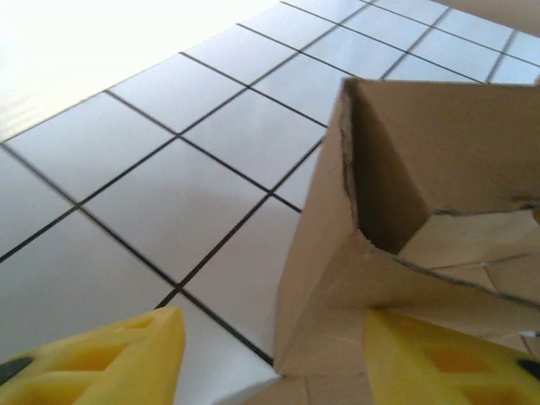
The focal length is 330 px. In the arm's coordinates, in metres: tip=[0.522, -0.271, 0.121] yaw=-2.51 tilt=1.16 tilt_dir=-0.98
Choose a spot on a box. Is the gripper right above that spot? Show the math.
Box: pixel (423, 202)
Spot straight below the gripper: (255, 398)
Gap right in the image ≈ 0.026 m
Gap up in the image ≈ 0.009 m
Image right, in the arm's axes = (cos(yaw), sin(yaw)) = (cos(-2.51), sin(-2.51)) = (-0.807, -0.590)
Image up, in the arm's axes = (-sin(yaw), cos(yaw)) = (0.590, -0.807)
Move = gap right * image right + gap up * image up = 0.026 * (-0.807, -0.590) + 0.009 * (0.590, -0.807) = (-0.016, -0.023) m
New position = tip + move = (0.522, -0.271) + (-0.016, -0.023) = (0.506, -0.294) m
Length of the move = sqrt((-0.016)^2 + (-0.023)^2) = 0.028 m
Lined up (within 0.02 m)? 0.028 >= 0.02, so no
